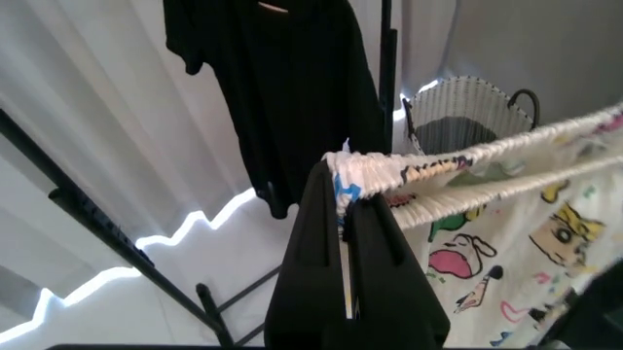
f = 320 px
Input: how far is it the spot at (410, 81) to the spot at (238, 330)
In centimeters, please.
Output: 130.4 cm
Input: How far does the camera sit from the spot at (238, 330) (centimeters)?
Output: 103.8 cm
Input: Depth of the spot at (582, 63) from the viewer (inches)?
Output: 49.8 in
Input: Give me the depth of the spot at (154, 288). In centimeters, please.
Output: 114.0 cm
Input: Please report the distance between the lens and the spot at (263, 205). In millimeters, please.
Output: 1330 mm
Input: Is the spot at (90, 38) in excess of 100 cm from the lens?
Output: no
